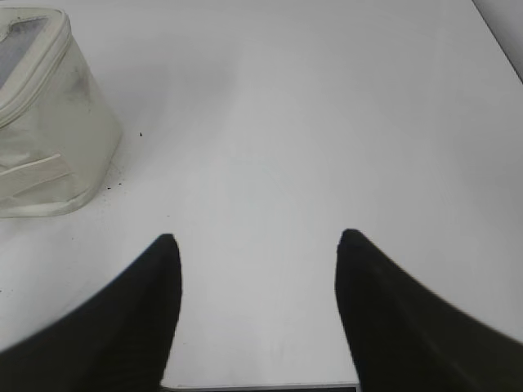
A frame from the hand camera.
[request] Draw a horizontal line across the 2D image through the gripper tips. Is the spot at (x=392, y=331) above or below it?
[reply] below
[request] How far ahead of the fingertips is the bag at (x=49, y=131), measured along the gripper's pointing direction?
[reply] 20.9 cm
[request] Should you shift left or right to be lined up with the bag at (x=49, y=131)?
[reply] left
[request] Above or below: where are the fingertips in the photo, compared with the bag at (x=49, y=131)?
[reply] below
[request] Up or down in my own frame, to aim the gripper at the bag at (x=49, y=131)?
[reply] down
